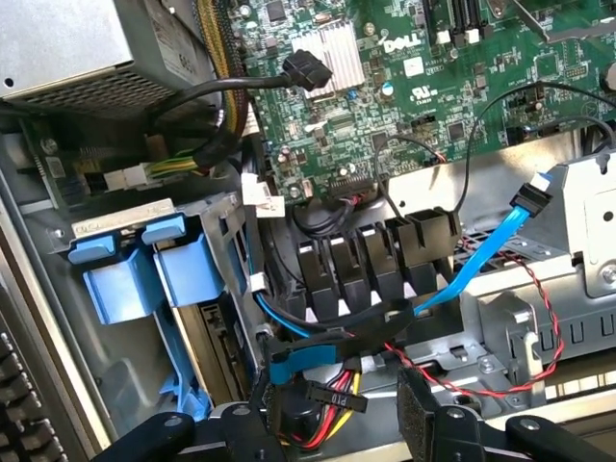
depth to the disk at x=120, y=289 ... 16.4 cm
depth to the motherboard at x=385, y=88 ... 27.3 cm
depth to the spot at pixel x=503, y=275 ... 22.8 cm
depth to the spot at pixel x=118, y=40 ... 13.4 cm
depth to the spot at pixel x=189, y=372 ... 20.6 cm
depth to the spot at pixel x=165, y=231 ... 15.2 cm
